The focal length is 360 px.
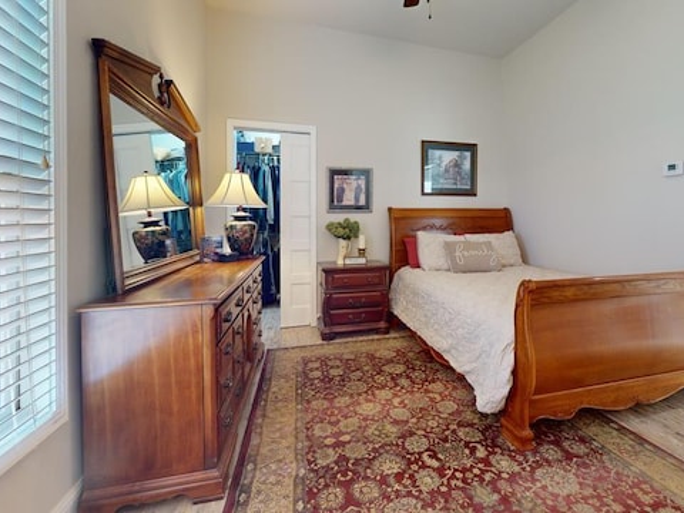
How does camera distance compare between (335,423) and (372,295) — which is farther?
(372,295)

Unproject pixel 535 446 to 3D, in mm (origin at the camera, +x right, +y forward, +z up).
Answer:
(991, 1699, -969)

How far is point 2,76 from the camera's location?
3.98 ft

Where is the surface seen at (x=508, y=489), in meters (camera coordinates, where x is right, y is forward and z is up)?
(0.72, 1.44, -1.00)

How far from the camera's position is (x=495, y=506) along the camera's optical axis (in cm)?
136

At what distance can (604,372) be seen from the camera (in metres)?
1.76

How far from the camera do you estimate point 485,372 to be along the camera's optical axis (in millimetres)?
1909

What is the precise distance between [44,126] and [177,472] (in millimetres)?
1378

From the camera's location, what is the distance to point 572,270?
10.9 ft

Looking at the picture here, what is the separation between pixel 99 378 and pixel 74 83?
1.14 metres

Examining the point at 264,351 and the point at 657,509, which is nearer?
the point at 657,509

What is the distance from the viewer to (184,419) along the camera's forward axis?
60.2 inches

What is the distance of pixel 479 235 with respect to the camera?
151 inches

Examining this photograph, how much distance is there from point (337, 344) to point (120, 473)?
2.08m

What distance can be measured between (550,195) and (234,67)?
3.52 m

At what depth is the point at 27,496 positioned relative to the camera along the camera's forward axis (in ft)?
4.13

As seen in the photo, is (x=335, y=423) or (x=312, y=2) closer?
(x=335, y=423)

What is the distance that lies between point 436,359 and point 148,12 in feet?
9.73

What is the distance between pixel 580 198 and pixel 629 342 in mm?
1869

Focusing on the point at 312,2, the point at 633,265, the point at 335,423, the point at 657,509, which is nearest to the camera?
the point at 657,509

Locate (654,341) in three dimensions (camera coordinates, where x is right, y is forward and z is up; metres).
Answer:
(1.80, 1.83, -0.49)

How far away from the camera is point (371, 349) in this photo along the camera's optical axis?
10.5ft

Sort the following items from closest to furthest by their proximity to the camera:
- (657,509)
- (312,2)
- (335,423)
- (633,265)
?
1. (657,509)
2. (335,423)
3. (633,265)
4. (312,2)
